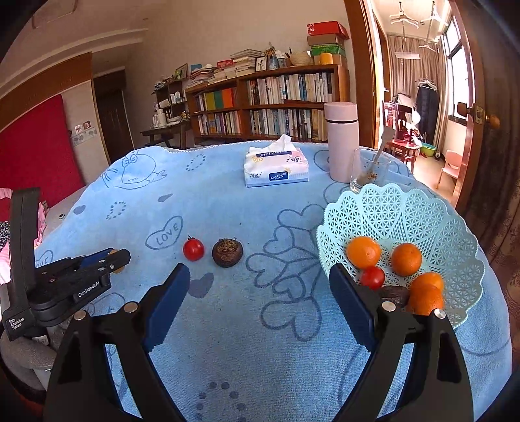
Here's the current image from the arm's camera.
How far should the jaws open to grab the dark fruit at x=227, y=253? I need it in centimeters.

3.9 cm

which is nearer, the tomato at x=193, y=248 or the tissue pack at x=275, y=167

The tomato

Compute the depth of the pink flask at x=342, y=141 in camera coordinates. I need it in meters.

0.330 m

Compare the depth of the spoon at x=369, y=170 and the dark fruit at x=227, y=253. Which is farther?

The spoon

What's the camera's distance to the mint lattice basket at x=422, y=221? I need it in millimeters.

212 mm

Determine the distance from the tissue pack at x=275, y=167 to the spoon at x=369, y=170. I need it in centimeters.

17.5 cm

